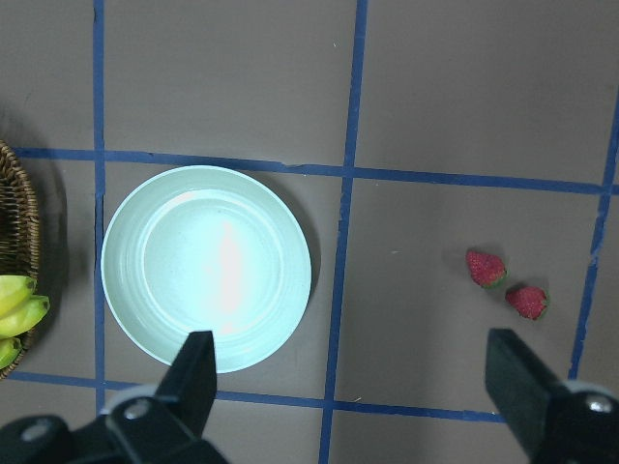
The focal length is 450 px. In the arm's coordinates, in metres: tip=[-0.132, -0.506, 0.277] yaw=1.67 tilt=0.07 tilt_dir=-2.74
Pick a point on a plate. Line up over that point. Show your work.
Plate: pixel (205, 253)
Spot straight below the gripper: (342, 232)
Gap right in the picture ≈ -0.132 m
Gap up in the picture ≈ -0.019 m
Picture right, in the arm's axes = (cos(yaw), sin(yaw)) = (cos(1.67), sin(1.67)) = (-0.099, 0.995)
Picture up, in the arm's axes = (-sin(yaw), cos(yaw)) = (-0.995, -0.099)
Move = gap right × picture right + gap up × picture up = -0.132 × (-0.099, 0.995) + (-0.019) × (-0.995, -0.099) = (0.032, -0.129) m
New position = tip + move = (-0.132, -0.506) + (0.032, -0.129) = (-0.100, -0.635) m
Distance to move = √(0.032² + (-0.129)²) = 0.133 m
Already lined up (within 0.02 m)? 0.133 ≥ 0.02, so no
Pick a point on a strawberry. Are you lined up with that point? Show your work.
Strawberry: pixel (486, 268)
Spot straight below the gripper: (342, 232)
Gap right in the picture ≈ 0.129 m
Gap up in the picture ≈ -0.031 m
Picture right, in the arm's axes = (cos(yaw), sin(yaw)) = (cos(1.67), sin(1.67)) = (-0.099, 0.995)
Picture up, in the arm's axes = (-sin(yaw), cos(yaw)) = (-0.995, -0.099)
Move = gap right × picture right + gap up × picture up = 0.129 × (-0.099, 0.995) + (-0.031) × (-0.995, -0.099) = (0.018, 0.131) m
New position = tip + move = (-0.132, -0.506) + (0.018, 0.131) = (-0.114, -0.375) m
Distance to move = √(0.018² + 0.131²) = 0.132 m
Lined up (within 0.02 m)? 0.132 ≥ 0.02, so no
